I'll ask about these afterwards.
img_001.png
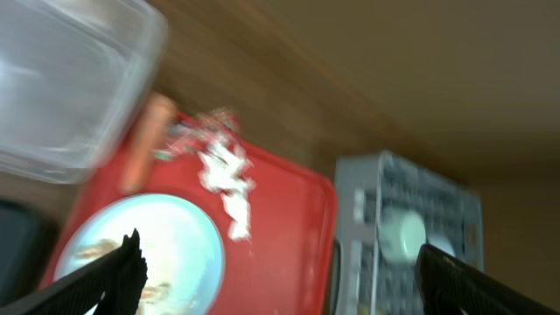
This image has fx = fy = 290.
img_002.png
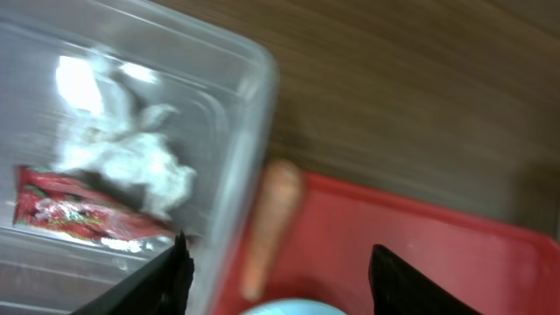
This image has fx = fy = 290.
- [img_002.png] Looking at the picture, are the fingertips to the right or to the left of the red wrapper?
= right
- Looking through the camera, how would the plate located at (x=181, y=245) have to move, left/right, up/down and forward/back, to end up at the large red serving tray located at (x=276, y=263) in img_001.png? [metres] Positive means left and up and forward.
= -0.126, -0.058, +0.095
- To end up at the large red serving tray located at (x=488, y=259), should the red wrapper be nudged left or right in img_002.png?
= right
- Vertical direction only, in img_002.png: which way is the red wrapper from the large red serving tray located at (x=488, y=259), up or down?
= up
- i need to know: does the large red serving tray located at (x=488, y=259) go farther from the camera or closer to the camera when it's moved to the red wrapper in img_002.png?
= closer
